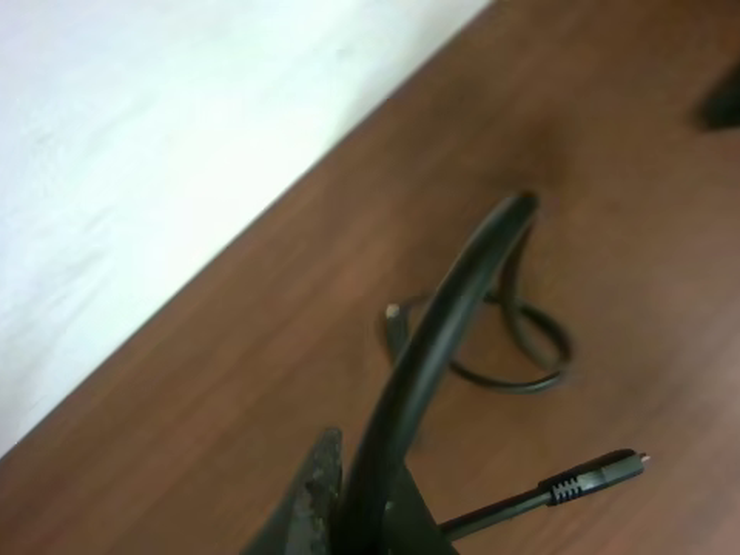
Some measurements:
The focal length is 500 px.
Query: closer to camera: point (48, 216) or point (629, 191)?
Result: Point (48, 216)
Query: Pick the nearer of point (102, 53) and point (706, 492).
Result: Point (102, 53)
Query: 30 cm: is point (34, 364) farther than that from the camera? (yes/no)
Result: Yes
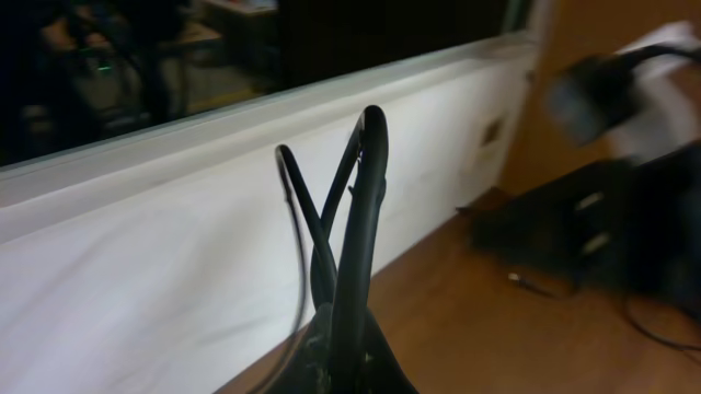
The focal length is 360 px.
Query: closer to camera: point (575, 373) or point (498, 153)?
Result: Point (575, 373)
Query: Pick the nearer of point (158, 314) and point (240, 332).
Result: Point (158, 314)
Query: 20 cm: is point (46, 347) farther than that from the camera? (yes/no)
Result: Yes
